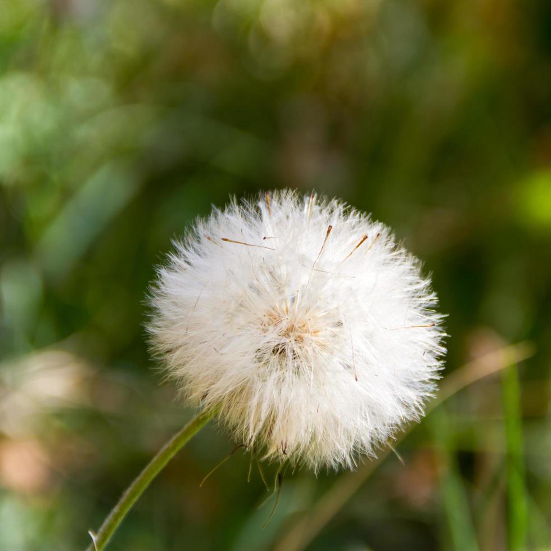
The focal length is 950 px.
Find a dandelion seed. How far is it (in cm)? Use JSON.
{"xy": [299, 328], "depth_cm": 12.5}
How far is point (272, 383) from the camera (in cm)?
11.9
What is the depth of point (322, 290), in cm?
12.6
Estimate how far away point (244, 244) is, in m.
0.126
